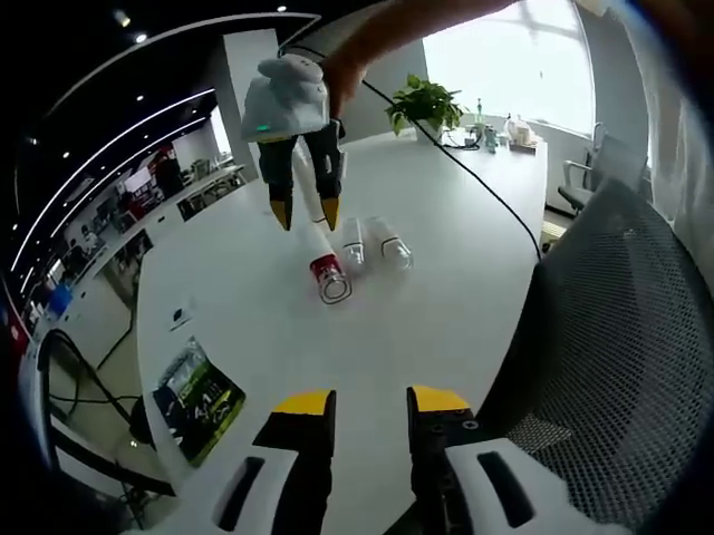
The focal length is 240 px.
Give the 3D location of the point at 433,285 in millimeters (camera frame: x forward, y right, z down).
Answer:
(269, 77, 6)

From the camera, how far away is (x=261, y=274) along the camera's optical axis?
345mm

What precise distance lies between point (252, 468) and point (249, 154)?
288.6cm

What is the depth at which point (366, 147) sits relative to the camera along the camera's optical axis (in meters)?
1.026

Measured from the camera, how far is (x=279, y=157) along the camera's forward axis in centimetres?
23.4

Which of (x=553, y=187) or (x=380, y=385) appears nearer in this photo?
(x=380, y=385)

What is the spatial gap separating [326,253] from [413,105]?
3.197ft

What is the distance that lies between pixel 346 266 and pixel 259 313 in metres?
0.133

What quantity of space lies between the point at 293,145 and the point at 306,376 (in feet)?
0.832

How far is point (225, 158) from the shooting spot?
12.337 feet

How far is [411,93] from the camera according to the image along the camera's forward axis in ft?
2.776

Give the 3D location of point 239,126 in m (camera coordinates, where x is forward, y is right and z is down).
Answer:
(1.926, -1.436, -1.728)

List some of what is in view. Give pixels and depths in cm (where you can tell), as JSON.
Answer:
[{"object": "large white worktop", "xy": [446, 302], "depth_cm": 24.7}, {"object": "potted plant", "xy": [424, 106], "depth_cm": 83.7}, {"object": "green packet", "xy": [195, 401], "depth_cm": 18.5}, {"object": "mesh chair", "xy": [602, 334]}]

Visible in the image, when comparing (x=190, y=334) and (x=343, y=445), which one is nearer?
(x=343, y=445)

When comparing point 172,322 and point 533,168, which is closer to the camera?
point 172,322

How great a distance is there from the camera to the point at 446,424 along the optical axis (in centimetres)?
7.5

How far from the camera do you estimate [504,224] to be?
0.346m

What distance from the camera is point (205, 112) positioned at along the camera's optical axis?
3534mm
